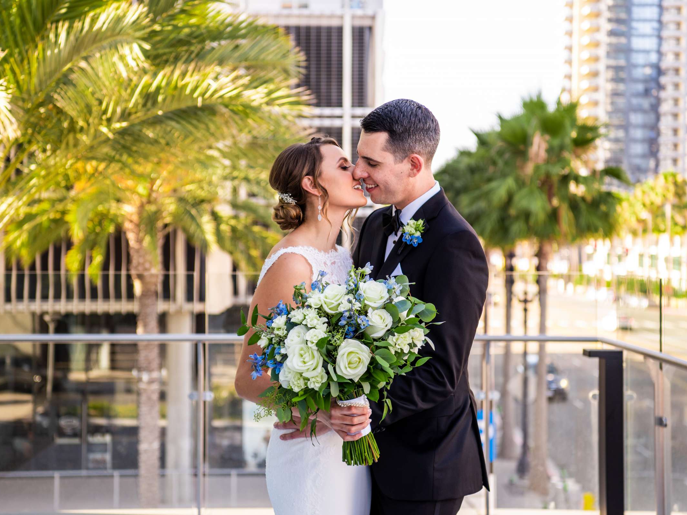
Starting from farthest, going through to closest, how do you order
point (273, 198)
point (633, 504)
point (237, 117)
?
1. point (273, 198)
2. point (237, 117)
3. point (633, 504)

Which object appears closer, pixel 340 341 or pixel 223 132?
pixel 340 341

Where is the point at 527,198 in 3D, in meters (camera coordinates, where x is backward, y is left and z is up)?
(-20.54, -5.21, 1.68)

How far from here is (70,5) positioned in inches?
235

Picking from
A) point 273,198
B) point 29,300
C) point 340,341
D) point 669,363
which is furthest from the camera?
point 273,198

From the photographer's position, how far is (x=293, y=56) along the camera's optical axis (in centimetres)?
862

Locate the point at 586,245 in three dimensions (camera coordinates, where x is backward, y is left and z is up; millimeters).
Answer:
(-23936, -7993, 387)

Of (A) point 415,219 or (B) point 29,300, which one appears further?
(B) point 29,300

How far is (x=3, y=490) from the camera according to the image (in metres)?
6.94

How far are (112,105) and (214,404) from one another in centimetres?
281

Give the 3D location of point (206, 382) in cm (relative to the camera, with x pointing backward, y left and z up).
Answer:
(-464, 88, -80)

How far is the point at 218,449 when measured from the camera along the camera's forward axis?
260 inches

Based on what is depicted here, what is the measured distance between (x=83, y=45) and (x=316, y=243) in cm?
396

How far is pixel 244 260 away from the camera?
1558 centimetres

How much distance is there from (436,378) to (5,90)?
4850mm

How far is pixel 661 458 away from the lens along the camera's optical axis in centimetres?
403

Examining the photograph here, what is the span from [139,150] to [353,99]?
2457cm

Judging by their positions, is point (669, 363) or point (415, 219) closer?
point (415, 219)

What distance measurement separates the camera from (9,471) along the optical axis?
23.7ft

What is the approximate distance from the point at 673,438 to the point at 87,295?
7792 millimetres

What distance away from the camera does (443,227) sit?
101 inches

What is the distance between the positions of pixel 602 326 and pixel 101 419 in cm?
639

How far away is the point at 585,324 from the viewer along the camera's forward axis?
12589 mm
